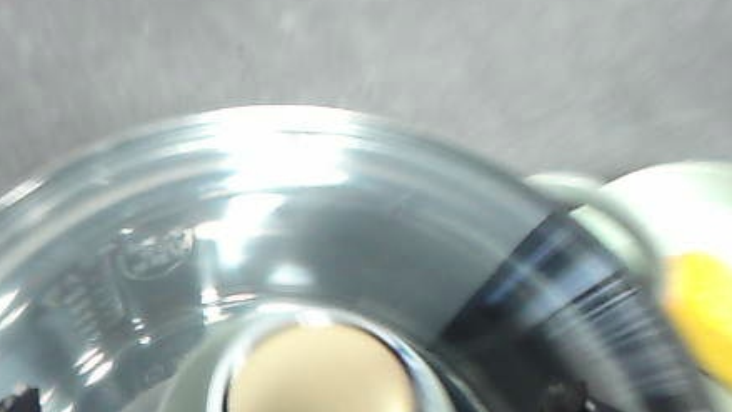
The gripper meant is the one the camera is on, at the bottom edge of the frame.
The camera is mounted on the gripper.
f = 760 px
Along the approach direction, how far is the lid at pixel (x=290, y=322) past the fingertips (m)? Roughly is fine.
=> 0.03
